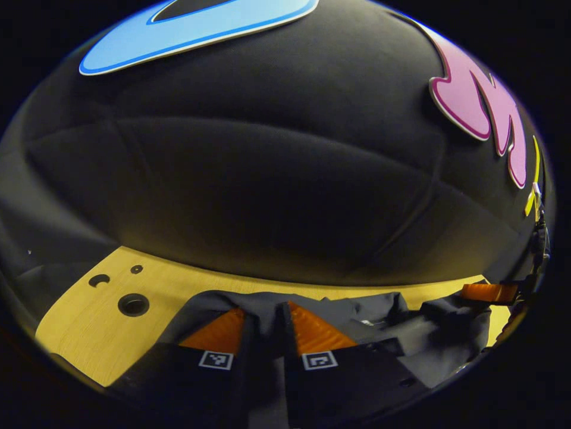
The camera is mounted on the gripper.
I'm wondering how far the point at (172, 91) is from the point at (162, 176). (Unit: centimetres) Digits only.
9
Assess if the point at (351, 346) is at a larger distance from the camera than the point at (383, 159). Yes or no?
No
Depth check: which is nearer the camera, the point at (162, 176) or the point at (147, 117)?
point at (147, 117)
